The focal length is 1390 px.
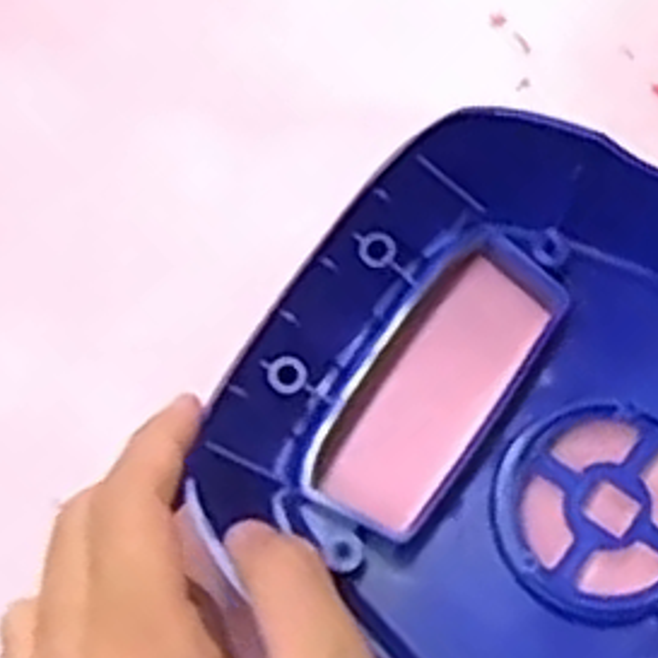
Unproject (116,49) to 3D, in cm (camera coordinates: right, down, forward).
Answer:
(-5.9, -7.8, 39.4)

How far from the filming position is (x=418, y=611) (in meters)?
0.35

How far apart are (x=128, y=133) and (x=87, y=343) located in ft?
0.19

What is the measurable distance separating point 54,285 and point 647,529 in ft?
0.56

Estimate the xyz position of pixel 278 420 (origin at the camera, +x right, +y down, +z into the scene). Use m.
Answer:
(-0.012, 0.023, 0.346)

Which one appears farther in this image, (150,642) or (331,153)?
(331,153)

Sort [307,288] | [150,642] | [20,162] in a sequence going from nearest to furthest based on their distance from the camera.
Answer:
[150,642] → [307,288] → [20,162]

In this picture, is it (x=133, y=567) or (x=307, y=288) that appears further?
(x=307, y=288)

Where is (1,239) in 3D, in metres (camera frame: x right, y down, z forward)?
(-0.089, -0.024, 0.386)

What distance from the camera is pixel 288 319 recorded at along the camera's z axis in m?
0.35

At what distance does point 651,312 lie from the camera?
0.37 meters

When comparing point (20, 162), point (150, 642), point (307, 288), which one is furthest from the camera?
point (20, 162)

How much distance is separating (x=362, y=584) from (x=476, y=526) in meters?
0.03

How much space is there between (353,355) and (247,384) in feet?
0.10

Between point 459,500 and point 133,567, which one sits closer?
point 133,567

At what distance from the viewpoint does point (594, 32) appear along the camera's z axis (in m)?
0.40

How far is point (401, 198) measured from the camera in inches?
14.12

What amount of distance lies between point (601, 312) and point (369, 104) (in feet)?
0.29

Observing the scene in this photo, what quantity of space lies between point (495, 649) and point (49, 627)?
115 millimetres

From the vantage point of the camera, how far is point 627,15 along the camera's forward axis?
15.89 inches

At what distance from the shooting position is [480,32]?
0.40 metres

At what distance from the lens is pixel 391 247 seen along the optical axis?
1.177 feet

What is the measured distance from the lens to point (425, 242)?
36.1 centimetres
